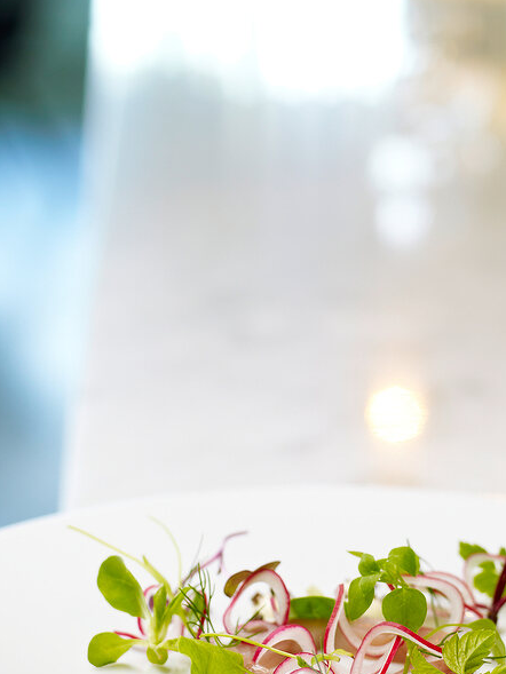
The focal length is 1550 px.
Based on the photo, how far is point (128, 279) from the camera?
117 centimetres

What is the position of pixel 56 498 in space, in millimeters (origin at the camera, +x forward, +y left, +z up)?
(1752, 220, -181)

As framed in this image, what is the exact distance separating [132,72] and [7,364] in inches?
25.1

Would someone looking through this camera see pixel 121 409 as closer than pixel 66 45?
Yes

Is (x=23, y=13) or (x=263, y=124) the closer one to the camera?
(x=263, y=124)

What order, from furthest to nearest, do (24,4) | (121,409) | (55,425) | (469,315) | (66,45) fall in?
(66,45) > (24,4) > (55,425) > (469,315) > (121,409)

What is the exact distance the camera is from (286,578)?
580mm

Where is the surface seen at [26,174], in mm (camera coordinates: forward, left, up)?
(4458, 641, 461)

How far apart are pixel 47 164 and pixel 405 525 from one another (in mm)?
4094

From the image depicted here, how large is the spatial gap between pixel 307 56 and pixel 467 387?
4.47 ft

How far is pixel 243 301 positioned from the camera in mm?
1124

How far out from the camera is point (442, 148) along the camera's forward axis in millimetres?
1551

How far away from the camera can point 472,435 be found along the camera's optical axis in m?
0.85

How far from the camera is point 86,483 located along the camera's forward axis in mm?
781

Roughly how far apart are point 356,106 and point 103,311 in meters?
0.82

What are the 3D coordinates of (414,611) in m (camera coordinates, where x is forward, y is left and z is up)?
(0.48, -0.05, -0.09)

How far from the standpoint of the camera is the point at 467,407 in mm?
895

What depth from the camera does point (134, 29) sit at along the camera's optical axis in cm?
253

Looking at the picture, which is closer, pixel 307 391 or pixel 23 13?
pixel 307 391

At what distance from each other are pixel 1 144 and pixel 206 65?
2788 millimetres

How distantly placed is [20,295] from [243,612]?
2555 millimetres

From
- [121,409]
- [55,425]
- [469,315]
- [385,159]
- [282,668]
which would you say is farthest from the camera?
[55,425]

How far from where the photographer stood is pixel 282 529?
2.02 ft
